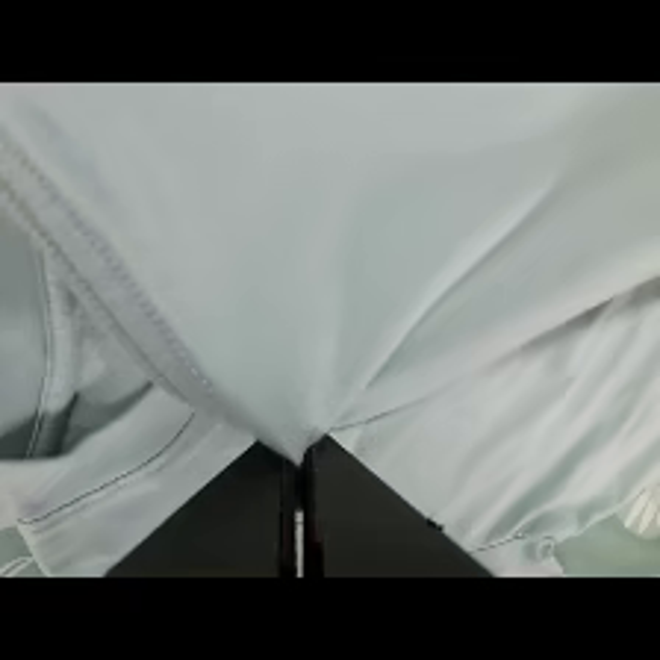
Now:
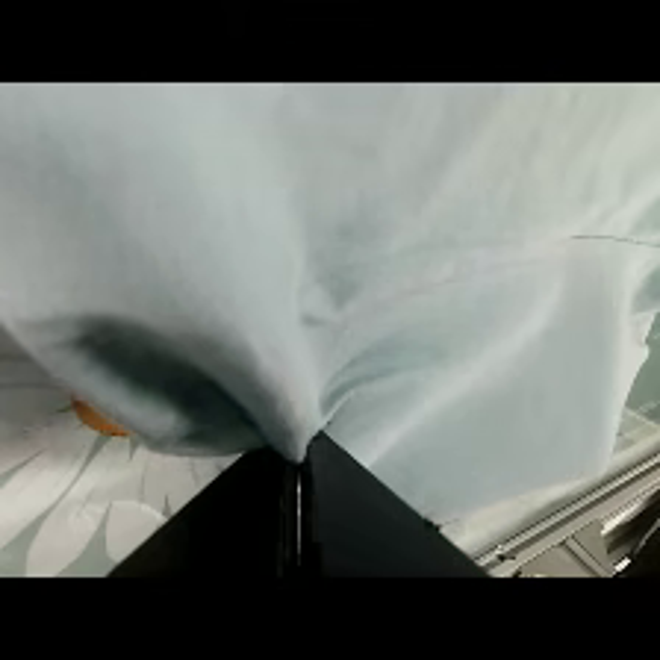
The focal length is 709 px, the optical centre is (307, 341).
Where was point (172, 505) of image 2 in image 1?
out of view
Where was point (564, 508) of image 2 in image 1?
out of view
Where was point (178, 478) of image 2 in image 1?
out of view
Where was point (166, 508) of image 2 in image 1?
out of view
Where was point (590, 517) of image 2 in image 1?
out of view
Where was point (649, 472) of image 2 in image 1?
out of view
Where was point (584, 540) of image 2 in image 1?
out of view
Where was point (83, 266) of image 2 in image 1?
out of view
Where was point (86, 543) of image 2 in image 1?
out of view
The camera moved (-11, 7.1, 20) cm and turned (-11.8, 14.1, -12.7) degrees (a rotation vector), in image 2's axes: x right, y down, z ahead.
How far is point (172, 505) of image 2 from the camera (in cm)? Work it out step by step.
Match in image 1: out of view, so can't triangulate
Depth ≈ 17.5 cm
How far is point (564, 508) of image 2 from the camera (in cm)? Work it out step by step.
Match in image 1: out of view, so can't triangulate
Depth ≈ 40.8 cm
